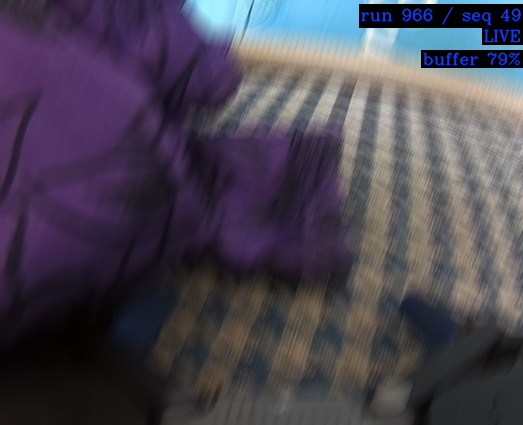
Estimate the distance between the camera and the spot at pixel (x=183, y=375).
Roughly 12.1 centimetres.
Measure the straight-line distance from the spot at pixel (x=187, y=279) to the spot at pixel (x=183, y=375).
Roughly 4.7 centimetres.
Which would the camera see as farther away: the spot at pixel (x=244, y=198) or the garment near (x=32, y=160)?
The spot at pixel (x=244, y=198).
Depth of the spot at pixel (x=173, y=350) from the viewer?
Roughly 12.9 centimetres.
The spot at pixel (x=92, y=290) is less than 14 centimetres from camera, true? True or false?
True.
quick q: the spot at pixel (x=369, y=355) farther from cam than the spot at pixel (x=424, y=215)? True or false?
False.
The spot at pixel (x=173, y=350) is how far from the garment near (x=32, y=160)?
Roughly 9.2 centimetres.
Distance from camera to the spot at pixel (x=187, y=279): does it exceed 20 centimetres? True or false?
False.
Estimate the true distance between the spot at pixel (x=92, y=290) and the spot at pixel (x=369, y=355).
Roughly 10.3 centimetres.
